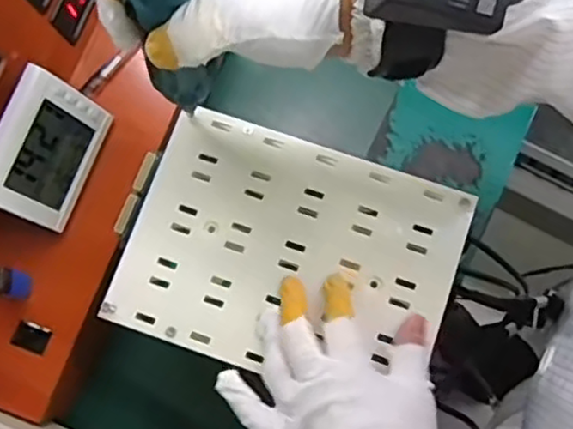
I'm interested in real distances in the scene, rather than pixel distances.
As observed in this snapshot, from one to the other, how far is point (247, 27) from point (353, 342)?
21.5 cm

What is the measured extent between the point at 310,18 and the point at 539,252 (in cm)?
87.2

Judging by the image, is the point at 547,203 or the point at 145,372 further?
the point at 547,203

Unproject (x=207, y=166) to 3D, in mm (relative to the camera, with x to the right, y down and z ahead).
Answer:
(-60, -37, 509)

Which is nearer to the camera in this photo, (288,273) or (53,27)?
(288,273)

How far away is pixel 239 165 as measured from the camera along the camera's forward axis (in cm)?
50.8

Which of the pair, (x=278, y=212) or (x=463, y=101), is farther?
(x=278, y=212)

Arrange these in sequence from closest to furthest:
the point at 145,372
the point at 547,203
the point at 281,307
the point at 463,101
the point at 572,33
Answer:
the point at 572,33 < the point at 463,101 < the point at 281,307 < the point at 145,372 < the point at 547,203

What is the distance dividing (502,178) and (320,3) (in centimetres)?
39.2

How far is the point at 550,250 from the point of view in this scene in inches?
42.71

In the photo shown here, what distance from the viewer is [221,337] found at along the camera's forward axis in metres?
0.481

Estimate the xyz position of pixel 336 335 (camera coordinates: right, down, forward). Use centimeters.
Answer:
(3.3, 8.0, 43.9)

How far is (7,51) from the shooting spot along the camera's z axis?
20.93 inches

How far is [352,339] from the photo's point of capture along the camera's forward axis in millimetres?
433

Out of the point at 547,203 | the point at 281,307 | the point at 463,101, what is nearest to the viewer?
the point at 463,101

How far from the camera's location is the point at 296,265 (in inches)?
19.27

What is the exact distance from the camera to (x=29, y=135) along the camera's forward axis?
20.91 inches

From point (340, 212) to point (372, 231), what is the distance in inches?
1.09

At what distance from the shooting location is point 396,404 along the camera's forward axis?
0.412 metres

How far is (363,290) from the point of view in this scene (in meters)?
0.484

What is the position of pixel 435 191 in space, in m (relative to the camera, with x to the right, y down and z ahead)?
(0.111, -0.017, 0.493)

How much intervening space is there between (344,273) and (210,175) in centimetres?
12.5
